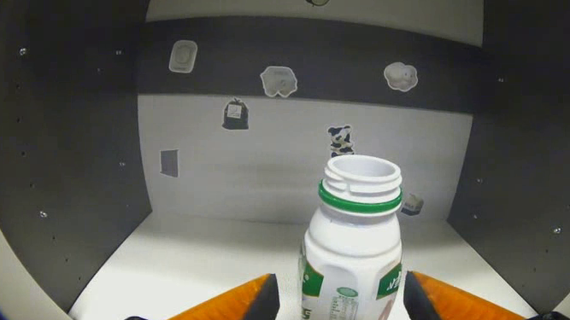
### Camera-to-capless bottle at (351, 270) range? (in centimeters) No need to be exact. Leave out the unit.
11

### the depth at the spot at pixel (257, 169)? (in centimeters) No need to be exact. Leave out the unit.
38

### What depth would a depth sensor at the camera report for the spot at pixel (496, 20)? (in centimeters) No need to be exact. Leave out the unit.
24

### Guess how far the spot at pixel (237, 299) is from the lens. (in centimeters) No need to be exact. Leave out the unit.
12

